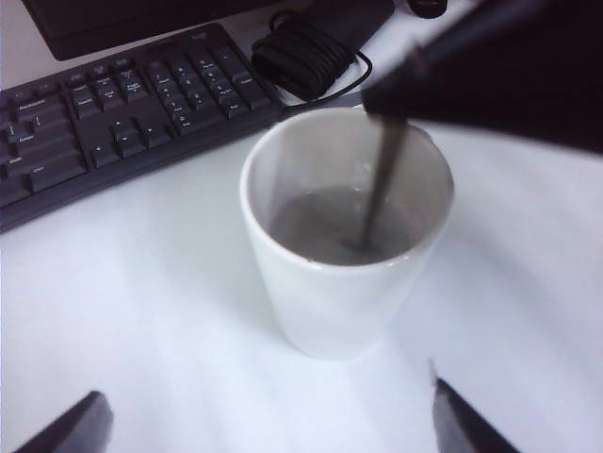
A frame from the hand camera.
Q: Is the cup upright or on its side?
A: The cup is upright.
Q: Looking at this photo, what's the depth of the point near [382, 184]? A rough figure will do.
A: In this image, the depth of the point near [382, 184] is roughly 209 mm.
Q: Distance from camera: which is greater, the spot at pixel [175, 403] or the keyboard near [114, 105]?
A: Of the spot at pixel [175, 403] and the keyboard near [114, 105], the one with the larger depth is the keyboard near [114, 105].
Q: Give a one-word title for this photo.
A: Workspace
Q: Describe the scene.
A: A white cup sits on a pale surface with a dark, thin stick-like object reaching into it. Behind it are a black keyboard and a bundled black cable. A large, blurry dark shape fills the upper right, and two dark gripper tips show at the bottom edge.
Q: How far is the spot at pixel [278, 262] from me, looking through this camera? A rough figure will do.
A: The camera sees the spot at pixel [278, 262] at a depth of 158 mm.
